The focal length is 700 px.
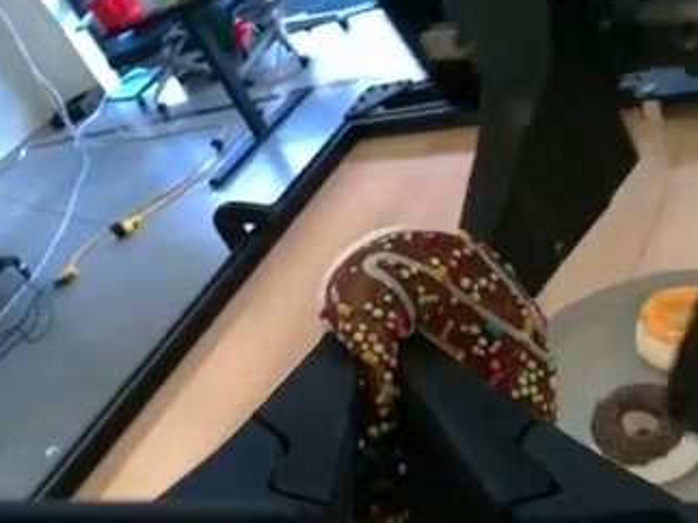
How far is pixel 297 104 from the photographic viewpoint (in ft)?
12.777

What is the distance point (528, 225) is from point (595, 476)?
0.082 meters

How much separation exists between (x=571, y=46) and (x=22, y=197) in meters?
5.227

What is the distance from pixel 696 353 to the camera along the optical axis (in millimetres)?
99

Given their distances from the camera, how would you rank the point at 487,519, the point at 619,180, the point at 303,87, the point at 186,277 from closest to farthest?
the point at 487,519 < the point at 619,180 < the point at 186,277 < the point at 303,87

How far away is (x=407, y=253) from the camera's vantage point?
0.107 meters

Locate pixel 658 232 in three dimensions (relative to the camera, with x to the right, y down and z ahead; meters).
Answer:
(0.201, -0.019, 0.467)

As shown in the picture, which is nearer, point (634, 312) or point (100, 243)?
point (634, 312)

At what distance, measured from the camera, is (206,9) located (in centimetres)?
362.2

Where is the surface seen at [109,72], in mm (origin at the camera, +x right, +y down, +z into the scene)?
(-1945, -1528, 5510)

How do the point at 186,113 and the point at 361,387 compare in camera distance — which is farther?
the point at 186,113

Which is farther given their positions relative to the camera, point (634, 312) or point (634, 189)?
point (634, 189)

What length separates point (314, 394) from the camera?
8.1 cm

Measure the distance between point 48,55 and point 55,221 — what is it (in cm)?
179.7

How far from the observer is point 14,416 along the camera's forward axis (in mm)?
2628

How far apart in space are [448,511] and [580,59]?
10.8 centimetres

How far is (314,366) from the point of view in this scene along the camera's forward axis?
0.090 metres

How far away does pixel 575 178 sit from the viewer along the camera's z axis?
0.498ft

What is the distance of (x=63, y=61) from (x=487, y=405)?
5.868 metres

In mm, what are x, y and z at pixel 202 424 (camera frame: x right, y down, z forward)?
(-111, 123, 523)

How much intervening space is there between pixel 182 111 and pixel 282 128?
135.0 cm

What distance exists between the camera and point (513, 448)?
0.226 ft

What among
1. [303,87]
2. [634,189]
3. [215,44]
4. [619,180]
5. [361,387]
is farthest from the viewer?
[303,87]
